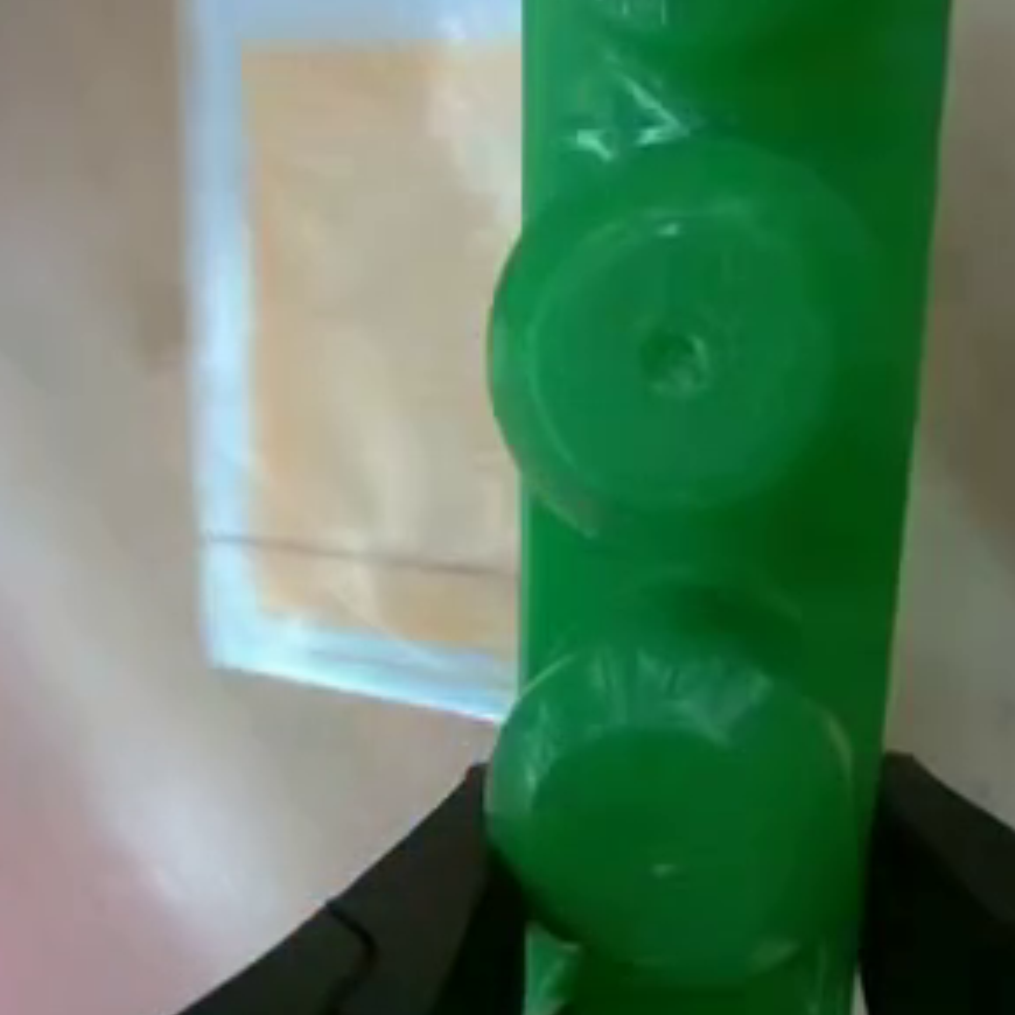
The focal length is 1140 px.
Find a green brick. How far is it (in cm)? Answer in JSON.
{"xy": [691, 565], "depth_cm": 8.1}
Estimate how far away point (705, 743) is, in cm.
7.5
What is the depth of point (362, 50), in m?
0.152
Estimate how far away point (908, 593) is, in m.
0.143
